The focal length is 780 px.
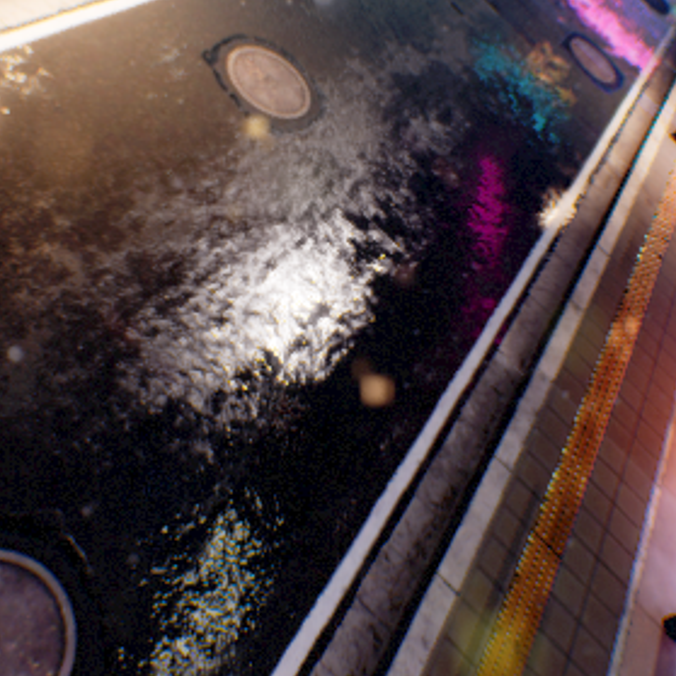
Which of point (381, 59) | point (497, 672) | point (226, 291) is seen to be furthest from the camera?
point (381, 59)

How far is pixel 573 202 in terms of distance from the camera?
10.8 m

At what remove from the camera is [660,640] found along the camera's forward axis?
725 cm

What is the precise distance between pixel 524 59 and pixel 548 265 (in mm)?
4548

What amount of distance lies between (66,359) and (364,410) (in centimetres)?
259

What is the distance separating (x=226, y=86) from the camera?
26.0 ft

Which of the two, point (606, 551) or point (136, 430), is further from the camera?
point (606, 551)

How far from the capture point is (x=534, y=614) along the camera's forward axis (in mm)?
6585

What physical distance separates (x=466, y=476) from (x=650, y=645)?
2071 mm

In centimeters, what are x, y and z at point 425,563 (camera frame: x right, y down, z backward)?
(68, 173, -646)

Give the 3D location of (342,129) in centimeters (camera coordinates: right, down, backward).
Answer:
(5, -243, -867)

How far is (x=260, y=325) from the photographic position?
6.68 metres

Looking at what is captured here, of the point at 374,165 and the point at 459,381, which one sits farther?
the point at 374,165

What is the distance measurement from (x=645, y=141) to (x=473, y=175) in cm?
466

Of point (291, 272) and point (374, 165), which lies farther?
point (374, 165)

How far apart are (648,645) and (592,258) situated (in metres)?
4.58

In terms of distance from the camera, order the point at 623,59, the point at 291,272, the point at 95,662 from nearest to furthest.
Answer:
the point at 95,662, the point at 291,272, the point at 623,59

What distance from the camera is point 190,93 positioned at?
7561 millimetres

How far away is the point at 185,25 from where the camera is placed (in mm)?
8027

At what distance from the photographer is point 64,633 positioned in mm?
4783

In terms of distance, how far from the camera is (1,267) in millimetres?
5578

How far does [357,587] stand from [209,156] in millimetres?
4038

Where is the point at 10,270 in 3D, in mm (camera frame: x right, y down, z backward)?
(-2418, -525, -5610)
